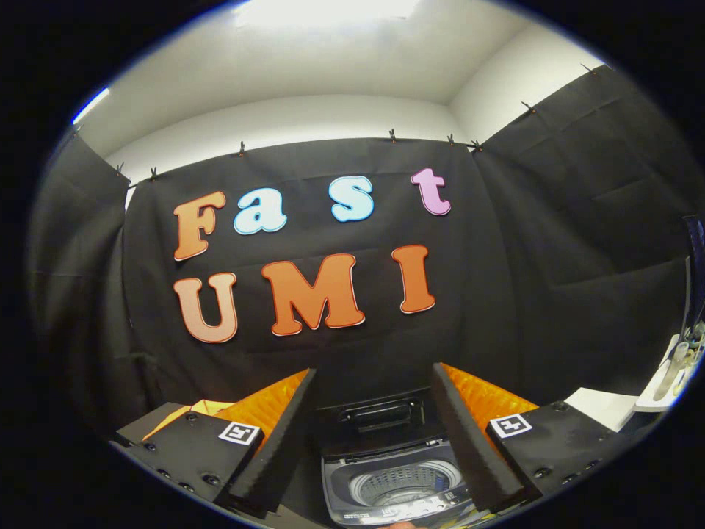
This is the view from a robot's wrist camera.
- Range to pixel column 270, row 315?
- 0.896 metres
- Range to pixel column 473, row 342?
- 0.977 metres
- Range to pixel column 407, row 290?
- 0.987 metres
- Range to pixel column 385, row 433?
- 0.495 metres
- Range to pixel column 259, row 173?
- 1.015 metres
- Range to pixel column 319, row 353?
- 0.900 metres
